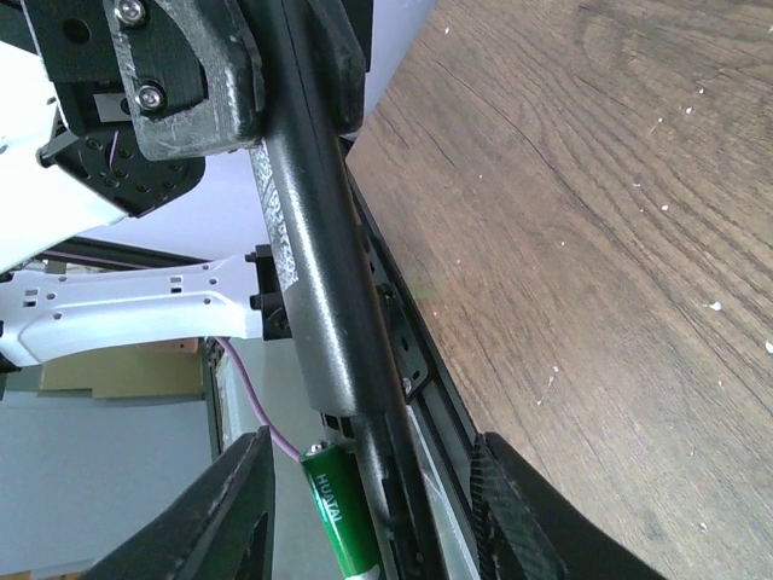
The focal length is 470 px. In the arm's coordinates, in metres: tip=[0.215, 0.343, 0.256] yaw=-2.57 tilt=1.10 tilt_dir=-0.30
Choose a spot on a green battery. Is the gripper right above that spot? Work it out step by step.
Green battery: pixel (329, 468)
Where the gripper would land: (392, 460)
Error right in the image ≈ -0.011 m
Error up in the image ≈ -0.002 m
Image right, in the arm's axes = (cos(yaw), sin(yaw)) = (cos(-2.57), sin(-2.57)) = (-0.841, -0.541)
Image up, in the arm's axes = (-sin(yaw), cos(yaw)) = (0.541, -0.841)
Move = error right × image right + error up × image up = -0.011 × (-0.841, -0.541) + (-0.002) × (0.541, -0.841) = (0.008, 0.008) m
New position = tip + move = (0.215, 0.343) + (0.008, 0.008) = (0.223, 0.351) m
Distance to move = √(0.008² + 0.008²) = 0.011 m
Lined up (within 0.02 m)? 0.011 < 0.02, so yes
